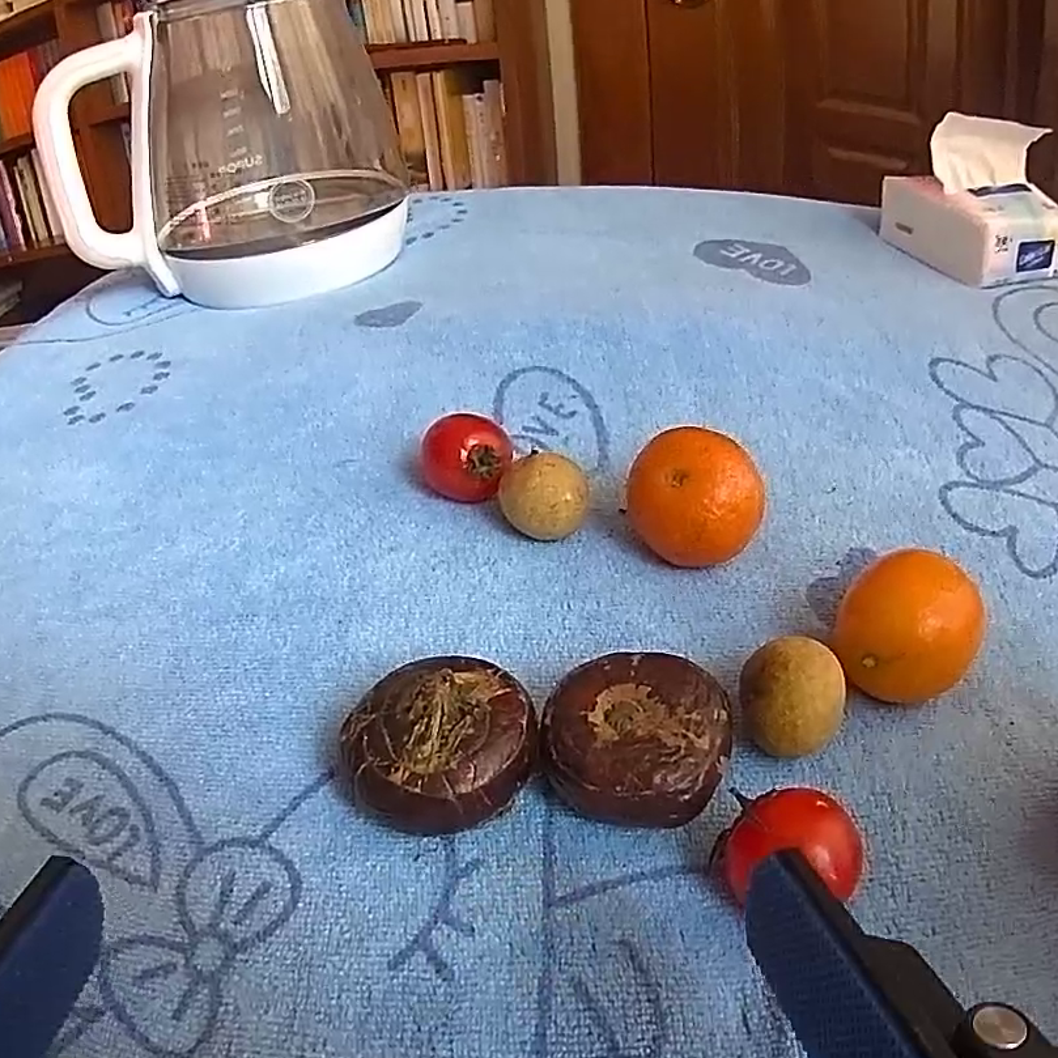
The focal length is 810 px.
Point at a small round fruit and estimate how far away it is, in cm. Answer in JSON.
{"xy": [543, 494], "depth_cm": 22.4}
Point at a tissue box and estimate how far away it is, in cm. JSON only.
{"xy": [978, 219], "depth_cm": 34.3}
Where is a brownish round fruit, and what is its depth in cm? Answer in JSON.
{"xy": [791, 696], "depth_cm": 16.1}
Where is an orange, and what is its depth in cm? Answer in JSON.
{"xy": [696, 494], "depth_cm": 20.5}
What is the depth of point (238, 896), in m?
0.160
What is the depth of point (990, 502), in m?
0.228
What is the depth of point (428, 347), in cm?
32.9
